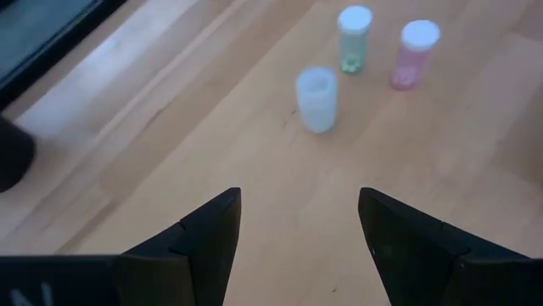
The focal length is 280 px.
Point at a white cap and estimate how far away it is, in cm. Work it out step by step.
Pixel: (355, 18)
Opposite edges: (338, 19), (372, 19)
Apparent size = 372 − 338 = 34 px
Actual size ≈ 2.7 cm
Depth = focal length × actual size / apparent size = 280 × 2.7 / 34 = 22.2 cm
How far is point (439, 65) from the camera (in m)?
0.267
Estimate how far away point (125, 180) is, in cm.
28.4
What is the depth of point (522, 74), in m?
0.248
